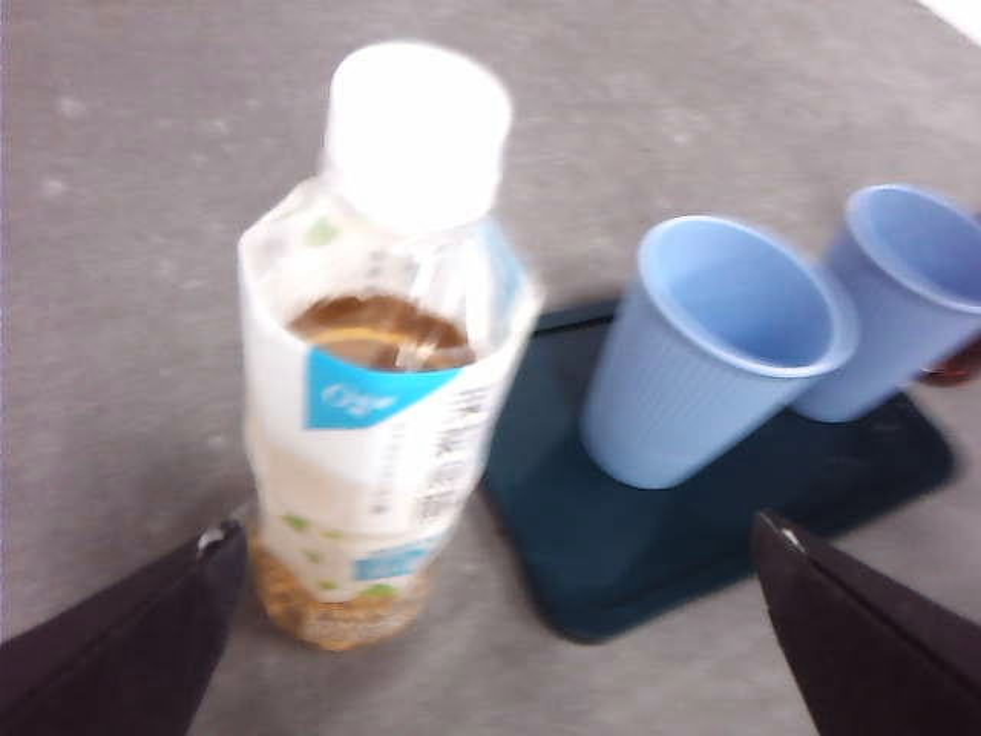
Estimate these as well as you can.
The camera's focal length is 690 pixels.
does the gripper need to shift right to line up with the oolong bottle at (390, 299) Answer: nope
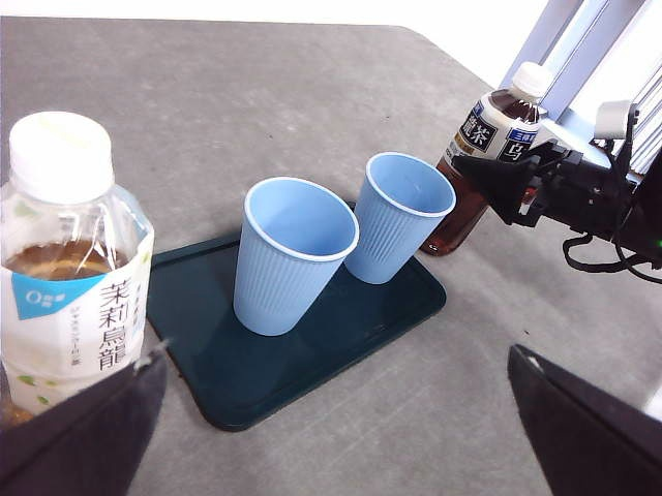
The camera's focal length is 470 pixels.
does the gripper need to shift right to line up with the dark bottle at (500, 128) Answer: yep
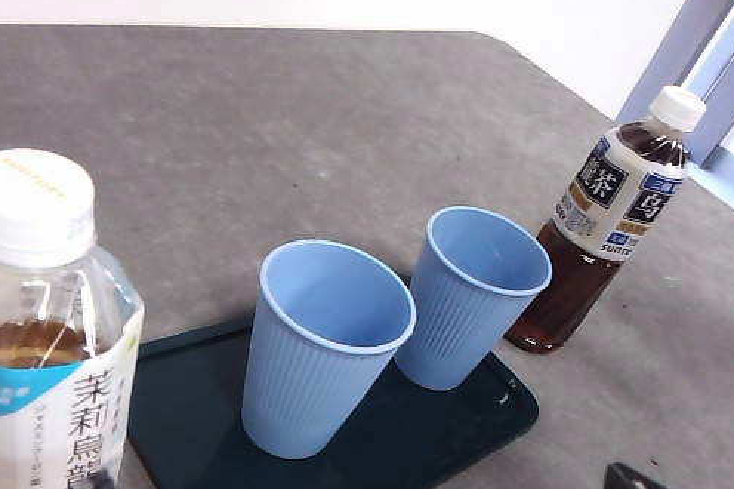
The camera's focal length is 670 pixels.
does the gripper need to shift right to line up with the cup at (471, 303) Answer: yep
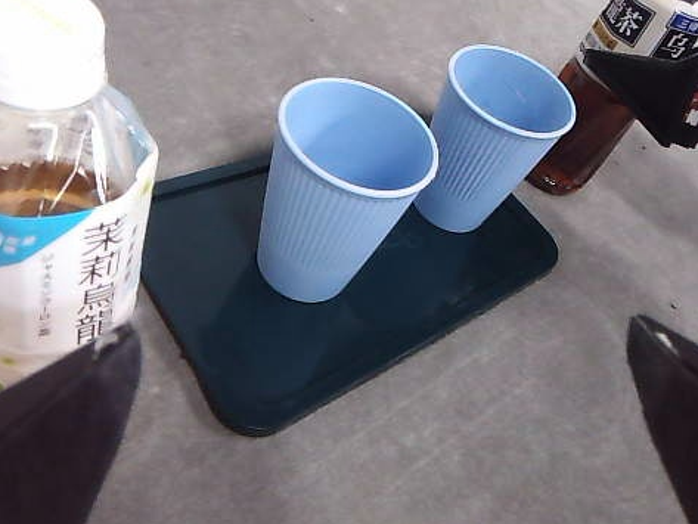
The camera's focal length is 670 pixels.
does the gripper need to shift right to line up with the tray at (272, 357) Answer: nope
